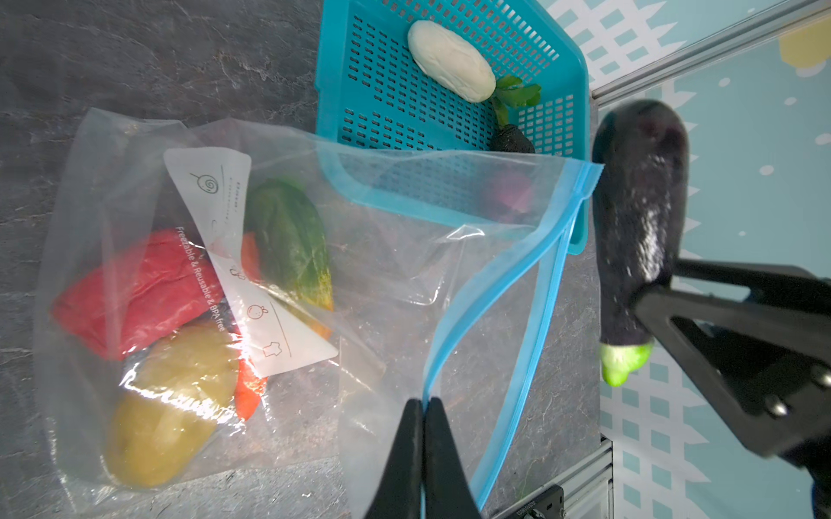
- Camera-to-dark eggplant located at (x=642, y=146) range? I need it in centimetres.
- 13.9 cm
- How big is the dark eggplant located at (x=642, y=146) along its longest side? I need it in centimetres.
- 13.5 cm
- Camera distance of the basket located at (x=382, y=107)? I need it in centimetres.
- 32.6 cm
